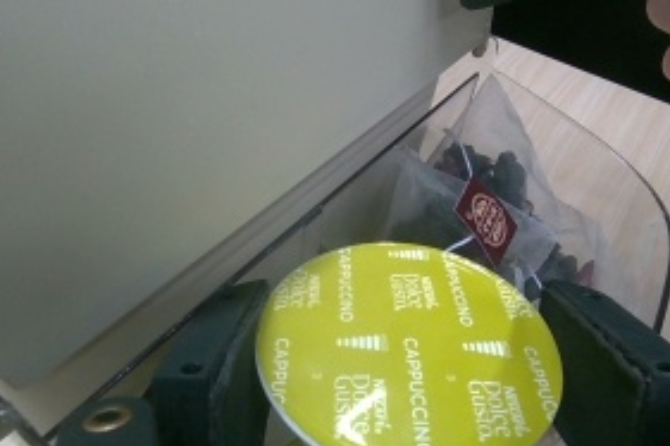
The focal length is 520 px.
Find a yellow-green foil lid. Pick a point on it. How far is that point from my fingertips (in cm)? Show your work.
Where the fingertips would meet: at (399, 320), depth ≈ 11.4 cm
Yellow-green foil lid: at (408, 366), depth ≈ 7.8 cm
Forward = object depth − fingertip depth = 7.8 − 11.4 = -3.6 cm
Right of the fingertips ≈ -0.2 cm
Down from the fingertips ≈ 0.4 cm
Distance = √(forward² + right² + down²) = √((-3.6)² + (-0.2)² + 0.4²) = 3.6 cm
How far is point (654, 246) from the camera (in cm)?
14.0
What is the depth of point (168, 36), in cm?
6.9
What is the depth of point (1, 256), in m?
0.061
